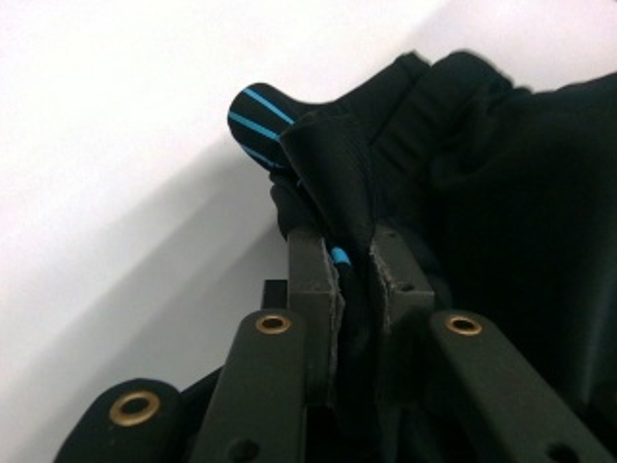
What distance is the spot at pixel <290, 182> from the camera at?
4.7 inches
What distance is the spot at pixel <388, 311> from the camera at?
3.1 inches
What distance is the spot at pixel <569, 180> from the camera at?
4.3 inches
What distance is the spot at pixel <344, 259> from the camera at?
3.8 inches
What distance is the spot at pixel <486, 37> from the camera at?
12.4 inches
